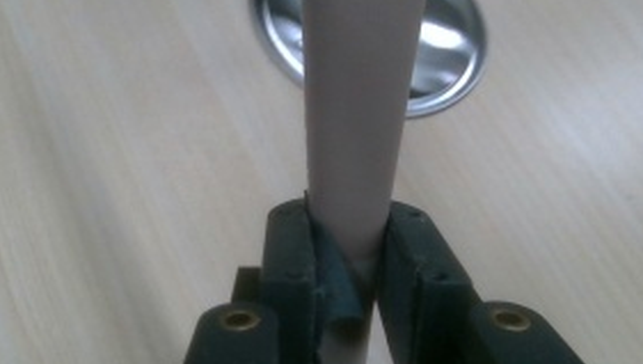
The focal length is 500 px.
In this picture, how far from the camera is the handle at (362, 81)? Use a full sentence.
By my estimate, the handle at (362, 81) is 7.0 cm from the camera.
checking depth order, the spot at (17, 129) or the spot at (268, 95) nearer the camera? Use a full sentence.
The spot at (17, 129) and the spot at (268, 95) differ in depth, and the closer of them is the spot at (17, 129).
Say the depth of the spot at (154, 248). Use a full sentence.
In camera coordinates, the spot at (154, 248) has a depth of 22.3 cm.
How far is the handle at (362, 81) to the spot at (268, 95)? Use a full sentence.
The direct distance between the handle at (362, 81) and the spot at (268, 95) works out to 21.1 cm.
